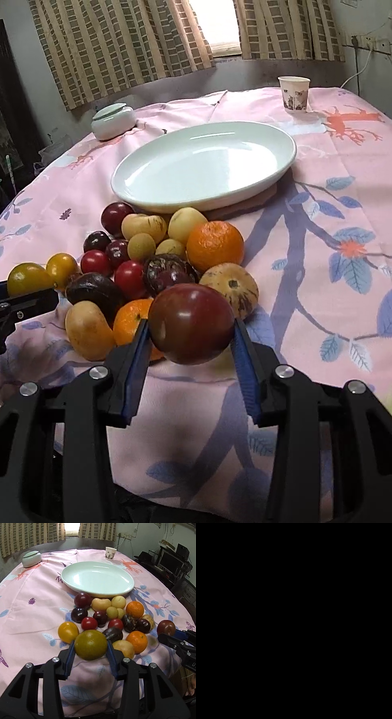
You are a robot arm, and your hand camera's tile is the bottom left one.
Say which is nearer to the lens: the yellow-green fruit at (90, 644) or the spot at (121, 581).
the yellow-green fruit at (90, 644)
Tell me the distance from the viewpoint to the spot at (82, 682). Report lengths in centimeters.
11.8 cm
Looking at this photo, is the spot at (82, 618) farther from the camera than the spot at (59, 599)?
no
